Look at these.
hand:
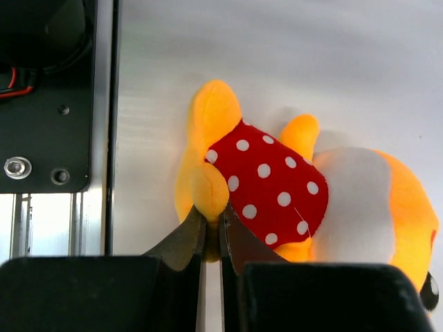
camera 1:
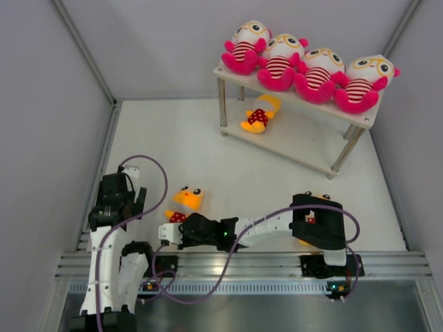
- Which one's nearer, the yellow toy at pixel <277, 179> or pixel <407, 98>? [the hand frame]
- the yellow toy at pixel <277, 179>
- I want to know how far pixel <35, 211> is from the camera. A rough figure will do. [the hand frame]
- approx. 6 inches
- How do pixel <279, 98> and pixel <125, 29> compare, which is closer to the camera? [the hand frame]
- pixel <125, 29>
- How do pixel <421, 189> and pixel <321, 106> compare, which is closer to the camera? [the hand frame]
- pixel <421, 189>
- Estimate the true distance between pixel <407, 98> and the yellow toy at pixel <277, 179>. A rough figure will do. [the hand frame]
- approx. 9 inches
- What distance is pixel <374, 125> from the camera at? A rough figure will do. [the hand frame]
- approx. 10 inches
